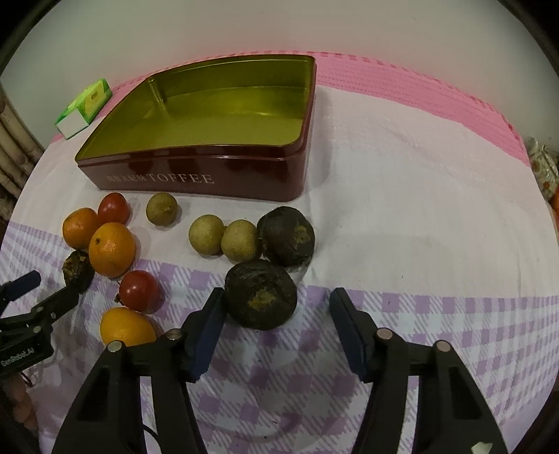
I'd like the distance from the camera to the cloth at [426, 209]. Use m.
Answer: approximately 0.15 m
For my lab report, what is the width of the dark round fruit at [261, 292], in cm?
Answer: approximately 4 cm
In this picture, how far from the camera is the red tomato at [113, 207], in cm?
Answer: approximately 14 cm
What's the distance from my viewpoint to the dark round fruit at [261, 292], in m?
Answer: approximately 0.11 m
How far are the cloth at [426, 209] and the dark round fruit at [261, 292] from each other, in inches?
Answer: approximately 6 in
